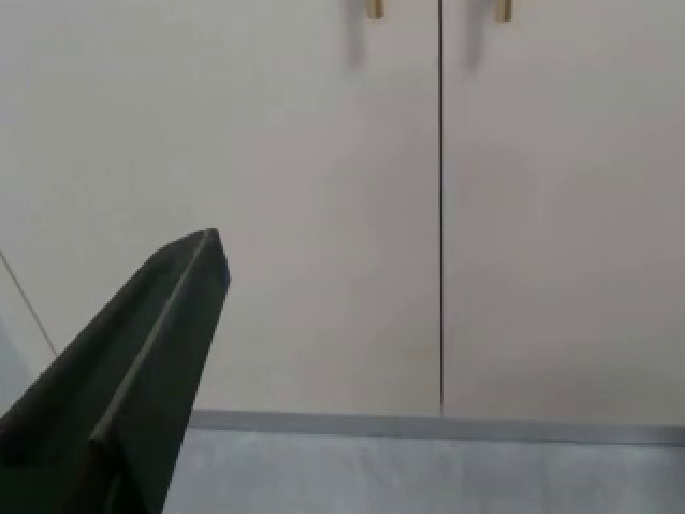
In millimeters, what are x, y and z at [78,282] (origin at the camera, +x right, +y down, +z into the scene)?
(-229, 23, 650)

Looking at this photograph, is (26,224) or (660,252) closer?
(660,252)

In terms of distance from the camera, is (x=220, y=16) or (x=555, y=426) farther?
(x=555, y=426)

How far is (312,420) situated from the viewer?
78.5 centimetres

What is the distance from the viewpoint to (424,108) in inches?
19.05

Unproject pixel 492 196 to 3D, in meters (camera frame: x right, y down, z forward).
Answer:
(0.114, -0.046, 0.522)

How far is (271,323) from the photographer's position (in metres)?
0.649

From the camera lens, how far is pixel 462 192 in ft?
1.716

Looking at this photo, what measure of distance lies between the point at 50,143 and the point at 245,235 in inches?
6.14

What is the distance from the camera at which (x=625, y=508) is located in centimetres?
70.0

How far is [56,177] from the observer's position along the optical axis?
575 mm

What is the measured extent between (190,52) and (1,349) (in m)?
0.363

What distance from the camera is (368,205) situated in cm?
54.6

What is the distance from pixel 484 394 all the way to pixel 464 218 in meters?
0.219

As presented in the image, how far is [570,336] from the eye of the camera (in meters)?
0.606

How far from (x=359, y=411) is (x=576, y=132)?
373mm

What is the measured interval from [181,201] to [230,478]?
355 millimetres

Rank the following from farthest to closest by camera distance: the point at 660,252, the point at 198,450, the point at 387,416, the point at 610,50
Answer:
the point at 198,450
the point at 387,416
the point at 660,252
the point at 610,50

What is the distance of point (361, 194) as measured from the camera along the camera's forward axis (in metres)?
0.539

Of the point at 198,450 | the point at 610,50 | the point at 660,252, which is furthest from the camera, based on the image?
the point at 198,450

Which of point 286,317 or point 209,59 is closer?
point 209,59

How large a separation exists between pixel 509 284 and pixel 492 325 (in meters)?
0.051

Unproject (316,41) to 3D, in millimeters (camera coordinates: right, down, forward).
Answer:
(-15, -139, 465)
